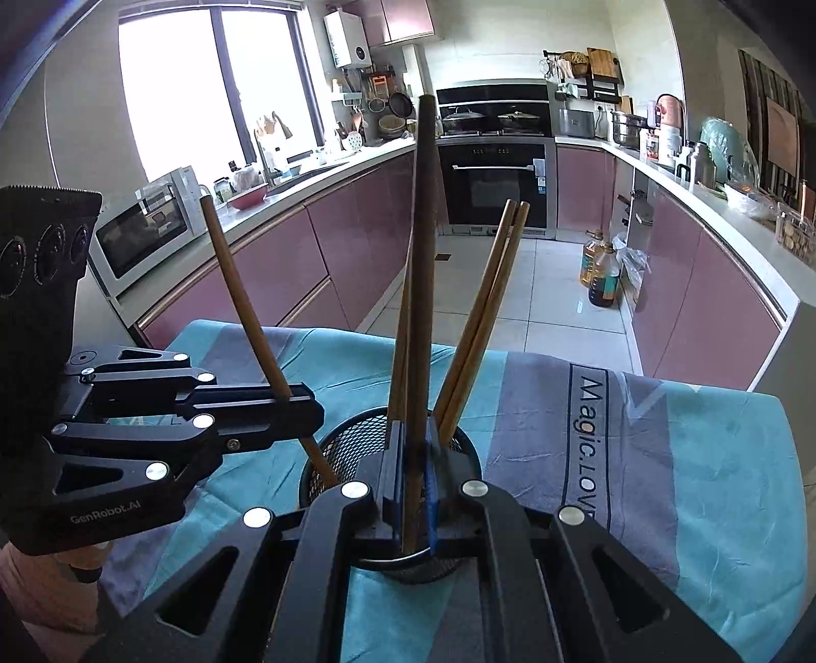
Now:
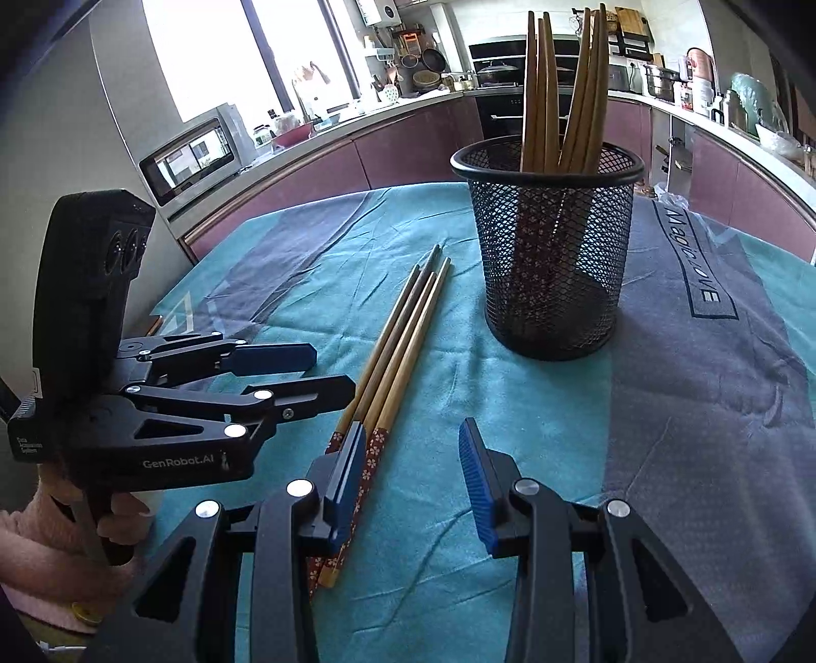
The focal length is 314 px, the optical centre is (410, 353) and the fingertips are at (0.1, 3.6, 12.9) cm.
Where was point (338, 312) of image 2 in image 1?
[256, 495]
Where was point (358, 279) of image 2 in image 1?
[272, 462]
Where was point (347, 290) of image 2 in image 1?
[264, 472]
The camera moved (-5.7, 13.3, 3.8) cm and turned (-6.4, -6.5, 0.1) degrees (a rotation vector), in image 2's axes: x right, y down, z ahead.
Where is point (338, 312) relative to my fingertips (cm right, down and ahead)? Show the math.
Match in image 1: (256, 495)
Lens distortion: too large to triangulate
Depth by eye ~ 22.7 cm
Right of the camera = (x - centre x) * depth / focal length = (338 - 410) * 22.7 / 314 = -5.2 cm
Down from the camera = (y - centre y) * depth / focal length = (312 - 353) * 22.7 / 314 = -3.0 cm
Offset = (right, down, depth) - fingertips = (-5.2, -3.0, 22.7) - (0.1, 3.6, 12.9) = (-5.3, -6.6, 9.8) cm
Between the fingers? no
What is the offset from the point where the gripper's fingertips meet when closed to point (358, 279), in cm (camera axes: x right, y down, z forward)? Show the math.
Match in image 1: (272, 462)
Lens distortion: too large to triangulate
Depth by eye ~ 24.9 cm
Right of the camera ~ -4.2 cm
Down from the camera ~ -6.0 cm
Offset = (right, down, depth) - fingertips = (-4.2, -6.0, 24.9) - (0.1, 3.6, 12.9) = (-4.3, -9.6, 12.0) cm
Between the fingers? no
